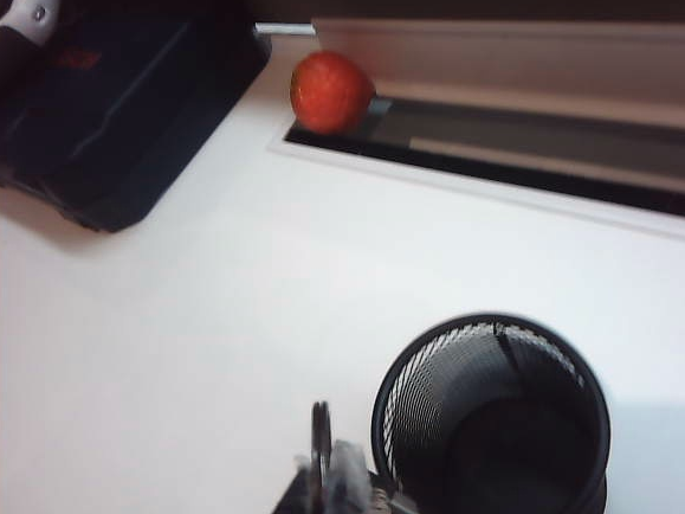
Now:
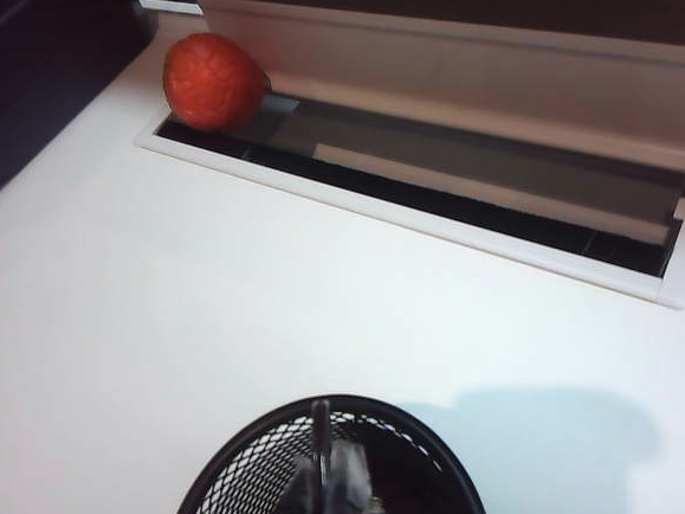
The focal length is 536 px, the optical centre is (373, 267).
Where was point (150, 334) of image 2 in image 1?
[302, 298]
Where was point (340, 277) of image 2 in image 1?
[452, 245]
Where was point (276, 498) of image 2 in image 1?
[436, 390]
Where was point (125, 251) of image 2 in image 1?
[272, 236]
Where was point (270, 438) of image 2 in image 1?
[434, 345]
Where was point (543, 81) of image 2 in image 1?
[621, 68]
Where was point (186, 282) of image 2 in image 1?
[325, 257]
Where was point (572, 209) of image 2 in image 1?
[652, 176]
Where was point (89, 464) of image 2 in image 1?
[268, 396]
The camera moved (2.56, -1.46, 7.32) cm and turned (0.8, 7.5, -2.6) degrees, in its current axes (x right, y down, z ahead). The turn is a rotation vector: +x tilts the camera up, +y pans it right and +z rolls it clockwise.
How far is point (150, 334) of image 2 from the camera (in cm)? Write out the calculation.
In image 1: (302, 298)
Lens distortion: small
Corrected for the turn = (302, 298) rotated by (-0.8, -7.5, 2.6) degrees = (227, 301)
Shift in x = 227 - 150 = 77 px
Pixels from centre = 227 - 373 = -146 px
Depth = (focal length × move right - pixels from centre × move ahead) / shift = (536 × 2.56 - (-146) × 7.32) / 77 = (1372.16 - (-1068.72)) / 77 = 2440.88 / 77 = 31.7 cm
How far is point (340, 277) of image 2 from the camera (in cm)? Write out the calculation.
In image 1: (452, 245)
Lens distortion: small
Corrected for the turn = (452, 245) rotated by (-0.8, -7.5, 2.6) degrees = (382, 255)
Shift in x = 382 - 340 = 42 px
Pixels from centre = 382 - 373 = 9 px
Depth = (focal length × move right - pixels from centre × move ahead) / shift = (536 × 2.56 - 9 × 7.32) / 42 = (1372.16 - 65.88) / 42 = 1306.28 / 42 = 31.1 cm
